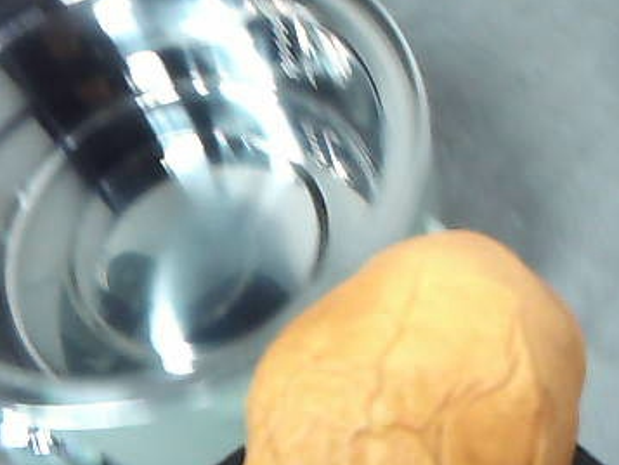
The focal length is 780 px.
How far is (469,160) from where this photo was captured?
46.2 centimetres

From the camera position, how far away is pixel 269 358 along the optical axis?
4.31 inches

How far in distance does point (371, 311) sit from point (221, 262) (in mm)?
315

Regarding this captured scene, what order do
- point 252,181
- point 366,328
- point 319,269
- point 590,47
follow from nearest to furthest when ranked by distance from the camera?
point 366,328 → point 319,269 → point 252,181 → point 590,47

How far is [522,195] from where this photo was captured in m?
0.445

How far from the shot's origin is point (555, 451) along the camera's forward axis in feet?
0.325

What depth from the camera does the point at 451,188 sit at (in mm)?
454

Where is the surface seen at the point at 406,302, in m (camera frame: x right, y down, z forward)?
(0.013, 0.009, 0.104)

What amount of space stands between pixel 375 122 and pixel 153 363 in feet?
0.539

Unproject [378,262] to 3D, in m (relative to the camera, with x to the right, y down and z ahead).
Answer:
(0.010, 0.004, 0.112)

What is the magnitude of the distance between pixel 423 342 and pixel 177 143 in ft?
1.176

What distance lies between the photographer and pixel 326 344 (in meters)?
0.104

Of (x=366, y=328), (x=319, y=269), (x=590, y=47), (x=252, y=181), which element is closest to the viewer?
(x=366, y=328)

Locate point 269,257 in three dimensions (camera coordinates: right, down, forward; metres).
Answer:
(-0.021, 0.013, 0.411)

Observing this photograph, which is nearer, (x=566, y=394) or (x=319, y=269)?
(x=566, y=394)

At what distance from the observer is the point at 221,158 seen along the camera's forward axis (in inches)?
17.25

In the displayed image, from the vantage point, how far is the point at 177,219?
43.0 centimetres

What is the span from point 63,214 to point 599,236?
0.289m

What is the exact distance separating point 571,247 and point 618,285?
0.033 m

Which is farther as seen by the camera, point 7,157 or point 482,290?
point 7,157

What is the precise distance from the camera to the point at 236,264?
41.3 centimetres

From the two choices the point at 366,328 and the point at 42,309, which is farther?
the point at 42,309

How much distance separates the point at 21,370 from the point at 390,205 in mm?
148
